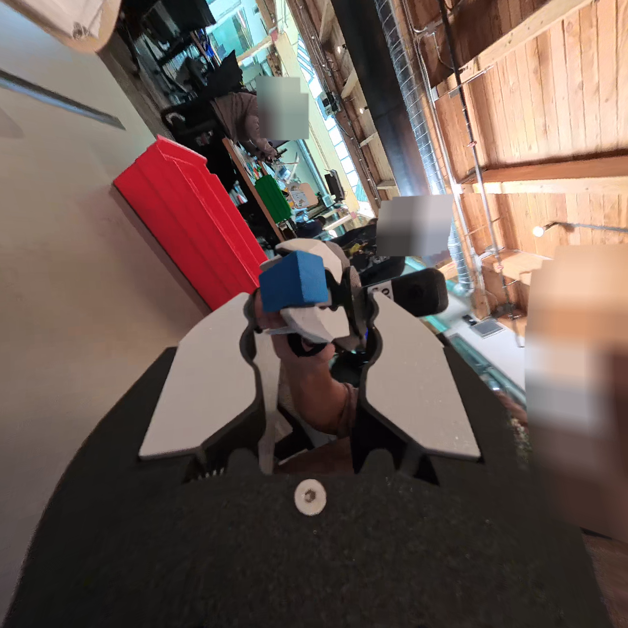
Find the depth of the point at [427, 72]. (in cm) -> 338.7 centimetres
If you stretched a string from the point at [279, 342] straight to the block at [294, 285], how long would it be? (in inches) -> 6.0 inches
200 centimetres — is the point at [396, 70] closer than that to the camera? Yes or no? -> no
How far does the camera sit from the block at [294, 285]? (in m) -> 0.159 metres
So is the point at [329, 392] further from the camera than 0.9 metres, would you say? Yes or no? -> no
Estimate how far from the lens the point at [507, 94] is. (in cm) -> 287.7 centimetres
